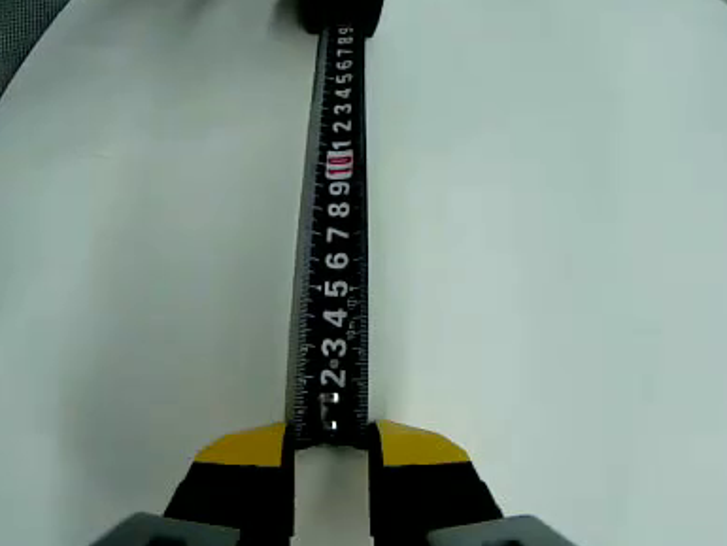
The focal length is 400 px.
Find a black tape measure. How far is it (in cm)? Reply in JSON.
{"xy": [327, 397], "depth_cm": 11.4}
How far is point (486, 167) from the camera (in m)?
0.168
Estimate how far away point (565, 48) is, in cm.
20.8
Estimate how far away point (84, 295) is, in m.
0.143
